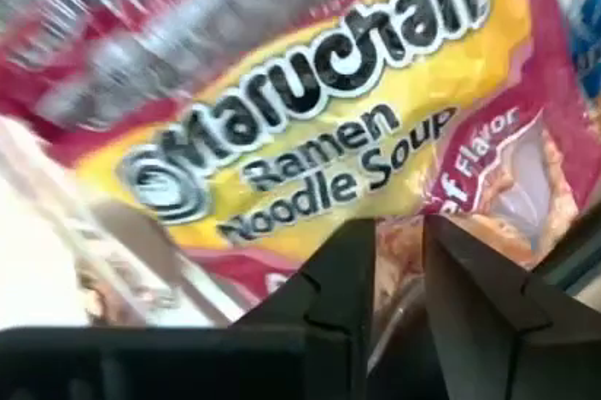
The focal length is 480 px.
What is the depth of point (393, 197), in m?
0.101
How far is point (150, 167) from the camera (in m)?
0.094
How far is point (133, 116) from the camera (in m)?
0.093
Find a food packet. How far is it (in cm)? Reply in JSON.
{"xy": [396, 111], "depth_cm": 9.3}
